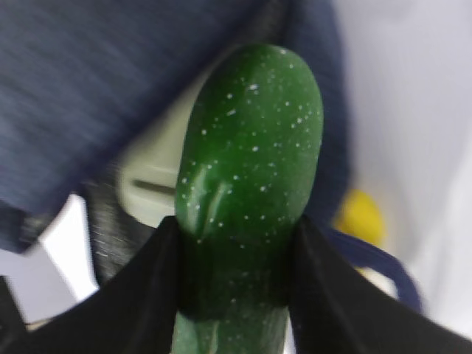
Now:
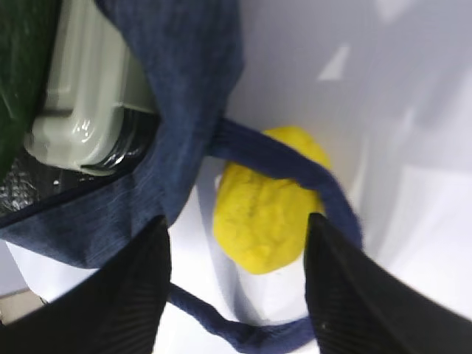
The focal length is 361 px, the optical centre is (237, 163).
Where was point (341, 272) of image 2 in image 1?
on the gripper
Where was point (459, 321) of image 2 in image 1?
on the gripper
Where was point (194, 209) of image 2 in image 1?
hidden
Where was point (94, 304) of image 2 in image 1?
on the gripper
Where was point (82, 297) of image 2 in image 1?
on the gripper
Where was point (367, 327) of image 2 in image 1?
on the gripper
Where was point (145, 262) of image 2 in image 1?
on the gripper
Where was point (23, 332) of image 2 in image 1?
on the gripper
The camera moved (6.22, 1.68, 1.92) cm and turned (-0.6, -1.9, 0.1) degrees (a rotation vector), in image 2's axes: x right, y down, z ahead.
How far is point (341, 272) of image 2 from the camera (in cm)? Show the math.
Match in image 1: it moves with the camera, so can't triangulate
Depth ≈ 8.3 cm
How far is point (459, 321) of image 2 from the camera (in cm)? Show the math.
Match in image 1: it moves with the camera, so can't triangulate
Depth ≈ 6.5 cm
